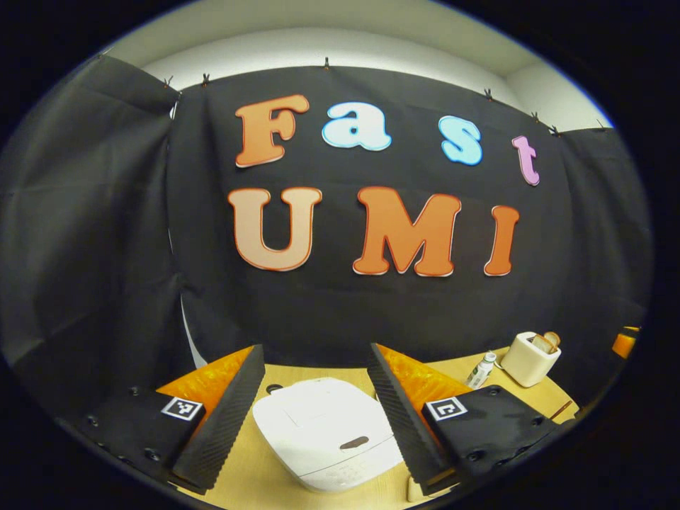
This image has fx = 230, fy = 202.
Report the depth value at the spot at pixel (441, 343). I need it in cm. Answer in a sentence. In this image, the depth of the spot at pixel (441, 343) is roughly 79.0 centimeters.
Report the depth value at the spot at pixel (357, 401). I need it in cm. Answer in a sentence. Measured from the camera, the spot at pixel (357, 401) is 36.4 centimeters away.
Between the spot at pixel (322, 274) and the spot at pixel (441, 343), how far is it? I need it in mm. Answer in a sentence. The spot at pixel (322, 274) lies at a distance from the spot at pixel (441, 343) of about 581 millimeters.
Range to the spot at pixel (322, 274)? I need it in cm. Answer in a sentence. Looking through the camera, the spot at pixel (322, 274) is about 74.5 centimeters away.
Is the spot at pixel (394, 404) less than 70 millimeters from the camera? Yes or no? no
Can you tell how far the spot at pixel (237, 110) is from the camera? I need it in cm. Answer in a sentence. From where the picture was taken, the spot at pixel (237, 110) is about 62.1 centimeters away.
